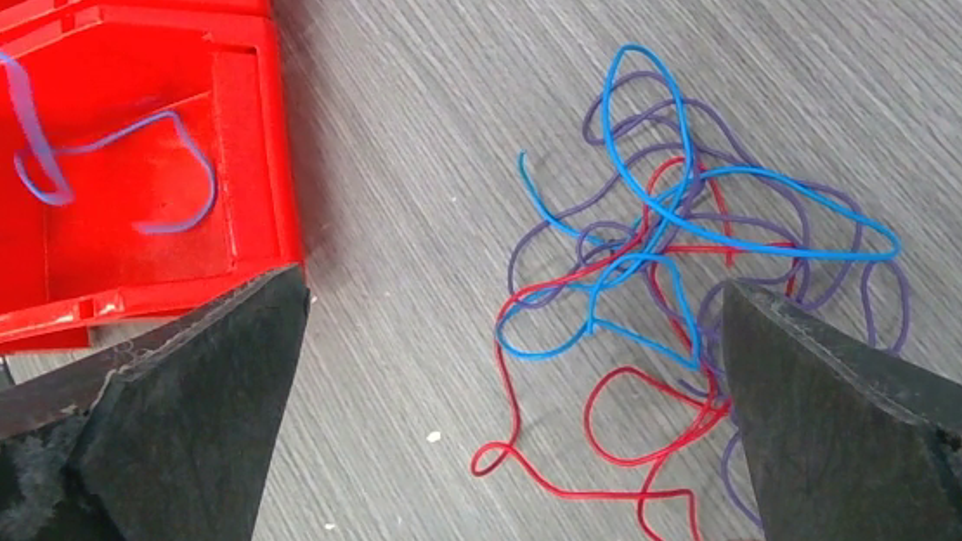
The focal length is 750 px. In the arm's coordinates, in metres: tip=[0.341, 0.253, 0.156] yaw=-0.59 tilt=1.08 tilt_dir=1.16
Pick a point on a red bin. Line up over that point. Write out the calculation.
Red bin: pixel (63, 0)
Spot straight below the gripper: (635, 314)
Offset right in the picture ≈ -0.207 m
Offset up in the picture ≈ 0.120 m
Picture right, in the arm's axes = (cos(yaw), sin(yaw)) = (cos(-0.59), sin(-0.59)) = (0.831, -0.556)
Picture up, in the arm's axes = (-sin(yaw), cos(yaw)) = (0.556, 0.831)
Move = offset right * picture right + offset up * picture up = -0.207 * (0.831, -0.556) + 0.120 * (0.556, 0.831) = (-0.105, 0.215) m
Target = tip + move = (0.341, 0.253) + (-0.105, 0.215) = (0.236, 0.468) m
Distance to move = sqrt((-0.105)^2 + 0.215^2) = 0.239 m
Lined up to begin with (within 0.02 m)? 0.239 >= 0.02, so no
